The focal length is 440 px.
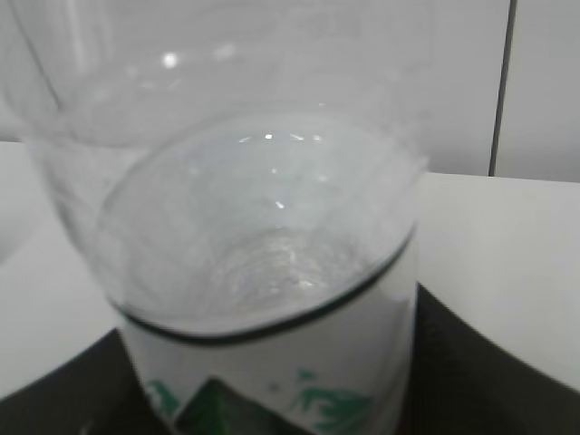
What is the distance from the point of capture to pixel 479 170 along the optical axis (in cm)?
34.6

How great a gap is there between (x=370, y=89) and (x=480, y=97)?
0.076m

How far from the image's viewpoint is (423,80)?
0.314 m

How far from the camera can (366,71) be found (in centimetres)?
31.5

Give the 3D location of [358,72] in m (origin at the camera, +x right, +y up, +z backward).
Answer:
(0.047, 0.091, -0.317)

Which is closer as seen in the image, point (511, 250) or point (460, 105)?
point (511, 250)

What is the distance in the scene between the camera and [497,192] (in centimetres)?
31.2

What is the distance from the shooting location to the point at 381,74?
1.035 feet

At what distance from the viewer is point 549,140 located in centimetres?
31.4

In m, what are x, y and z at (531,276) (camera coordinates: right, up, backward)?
(0.135, -0.043, -0.252)

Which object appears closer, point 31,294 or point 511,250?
point 511,250

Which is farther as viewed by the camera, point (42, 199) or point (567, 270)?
point (42, 199)

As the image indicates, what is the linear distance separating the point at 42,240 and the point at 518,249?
0.350m

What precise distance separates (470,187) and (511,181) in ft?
0.092

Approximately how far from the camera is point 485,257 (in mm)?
269

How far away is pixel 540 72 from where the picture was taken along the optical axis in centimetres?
28.7

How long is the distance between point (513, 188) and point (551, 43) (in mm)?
95
